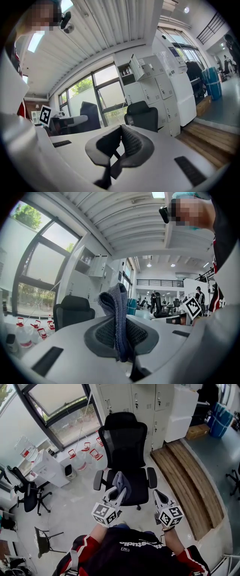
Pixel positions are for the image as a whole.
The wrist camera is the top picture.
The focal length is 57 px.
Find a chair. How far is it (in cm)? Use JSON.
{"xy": [145, 116], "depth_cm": 77.9}
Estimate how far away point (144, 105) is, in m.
0.770
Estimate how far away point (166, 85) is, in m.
0.881
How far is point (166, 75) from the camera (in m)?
0.890
